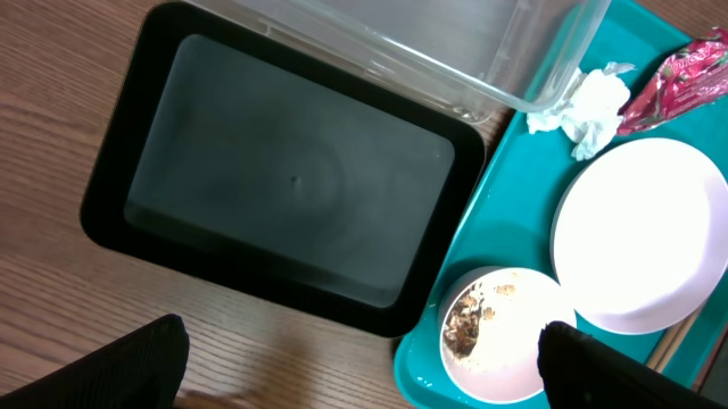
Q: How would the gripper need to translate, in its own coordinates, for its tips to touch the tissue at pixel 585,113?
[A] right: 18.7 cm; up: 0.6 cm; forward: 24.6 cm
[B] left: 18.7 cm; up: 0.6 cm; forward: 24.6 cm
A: A
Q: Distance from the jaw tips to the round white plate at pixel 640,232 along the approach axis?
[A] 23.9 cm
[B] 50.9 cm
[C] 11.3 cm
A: A
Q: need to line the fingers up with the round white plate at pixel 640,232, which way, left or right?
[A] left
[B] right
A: B
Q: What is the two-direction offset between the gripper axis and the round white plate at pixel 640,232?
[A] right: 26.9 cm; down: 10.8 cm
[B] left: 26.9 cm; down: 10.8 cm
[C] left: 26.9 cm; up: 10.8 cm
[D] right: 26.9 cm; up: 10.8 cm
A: A
